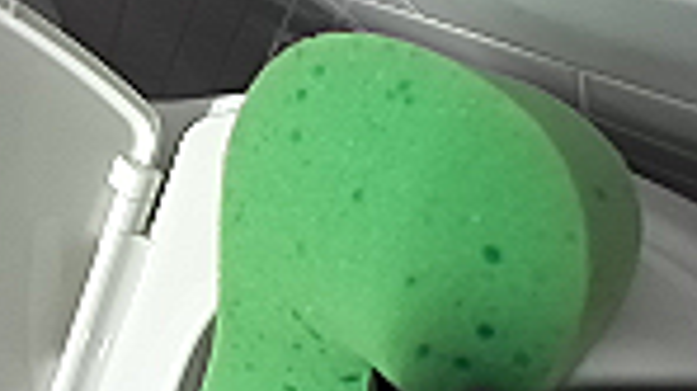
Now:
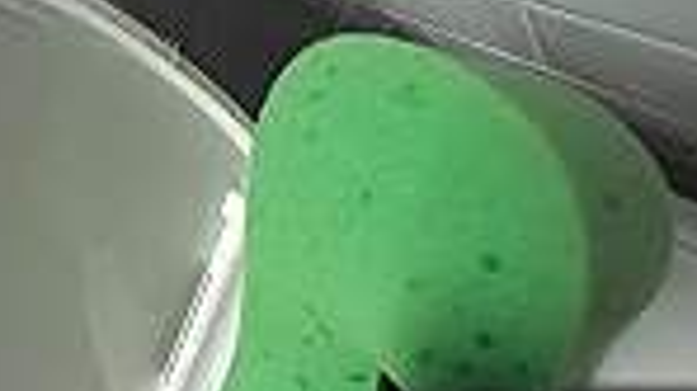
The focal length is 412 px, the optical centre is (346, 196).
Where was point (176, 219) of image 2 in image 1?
[59, 190]
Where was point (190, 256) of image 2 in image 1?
[80, 231]
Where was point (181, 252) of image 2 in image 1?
[68, 226]
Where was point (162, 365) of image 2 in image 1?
[59, 350]
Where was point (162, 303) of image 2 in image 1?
[52, 282]
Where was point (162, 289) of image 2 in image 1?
[50, 267]
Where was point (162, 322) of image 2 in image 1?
[54, 303]
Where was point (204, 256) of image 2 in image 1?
[96, 232]
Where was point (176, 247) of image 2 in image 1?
[62, 221]
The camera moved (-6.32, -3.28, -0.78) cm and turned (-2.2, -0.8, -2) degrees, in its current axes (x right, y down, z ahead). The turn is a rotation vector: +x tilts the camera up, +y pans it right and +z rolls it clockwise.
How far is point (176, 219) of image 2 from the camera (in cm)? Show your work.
Match in image 1: (59, 190)
Lens distortion: small
Without the rotation = (59, 190) rotated by (2.2, 0.8, 2) degrees = (68, 164)
Shift in x = 68 - 176 = -108 px
Pixels from centre = 68 - 346 = -278 px
Depth = (focal length × move right - pixels from centre × move ahead) / shift = (412 × (-6.32) - (-278) × (-0.78)) / (-108) = (-2603.84 - 216.84) / (-108) = -2820.68 / (-108) = 26.1 cm
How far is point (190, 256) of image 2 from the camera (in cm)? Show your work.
Match in image 1: (80, 231)
Lens distortion: small
Without the rotation = (80, 231) rotated by (2.2, 0.8, 2) degrees = (88, 206)
Shift in x = 88 - 190 = -102 px
Pixels from centre = 88 - 346 = -258 px
Depth = (focal length × move right - pixels from centre × move ahead) / shift = (412 × (-6.32) - (-258) × (-0.78)) / (-102) = (-2603.84 - 201.24) / (-102) = -2805.08 / (-102) = 27.5 cm
